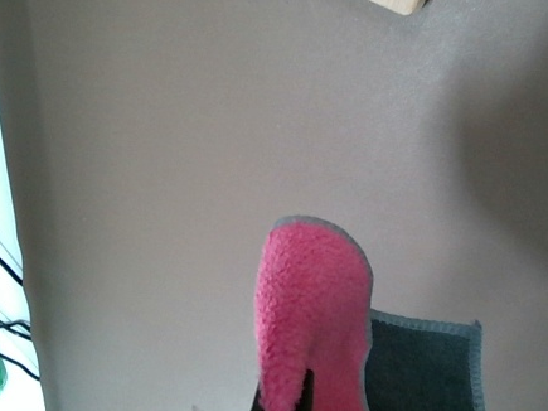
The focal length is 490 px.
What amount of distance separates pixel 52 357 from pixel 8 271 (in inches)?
6.20

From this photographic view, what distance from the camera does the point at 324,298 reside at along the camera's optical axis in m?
0.16

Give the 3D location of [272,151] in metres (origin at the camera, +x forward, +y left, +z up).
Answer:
(0.329, 0.000, 0.036)

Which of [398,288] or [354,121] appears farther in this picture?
[398,288]

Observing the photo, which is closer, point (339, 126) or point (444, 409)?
point (444, 409)

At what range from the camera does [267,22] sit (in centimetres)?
28.6

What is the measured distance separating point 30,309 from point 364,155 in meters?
0.57

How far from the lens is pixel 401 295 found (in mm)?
328

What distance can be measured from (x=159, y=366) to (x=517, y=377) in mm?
399

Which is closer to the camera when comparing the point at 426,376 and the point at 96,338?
the point at 426,376

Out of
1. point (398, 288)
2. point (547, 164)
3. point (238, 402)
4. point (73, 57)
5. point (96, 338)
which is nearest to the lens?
point (547, 164)

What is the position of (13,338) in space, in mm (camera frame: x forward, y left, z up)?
(771, 394, -203)

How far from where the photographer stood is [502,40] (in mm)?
223

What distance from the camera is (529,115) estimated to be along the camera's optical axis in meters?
0.23

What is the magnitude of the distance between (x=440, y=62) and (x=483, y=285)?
0.454 feet

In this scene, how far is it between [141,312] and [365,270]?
40.7cm

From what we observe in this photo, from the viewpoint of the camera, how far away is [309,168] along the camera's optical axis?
0.32 m

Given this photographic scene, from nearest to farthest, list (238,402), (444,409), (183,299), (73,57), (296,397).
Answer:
1. (296,397)
2. (444,409)
3. (73,57)
4. (183,299)
5. (238,402)

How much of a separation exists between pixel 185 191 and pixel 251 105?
108 millimetres

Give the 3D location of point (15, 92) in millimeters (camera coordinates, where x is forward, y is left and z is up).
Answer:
(454, 226, 99)

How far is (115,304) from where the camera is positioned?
1.806 feet

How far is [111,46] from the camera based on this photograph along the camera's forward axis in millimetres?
363

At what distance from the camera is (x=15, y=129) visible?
19.03 inches
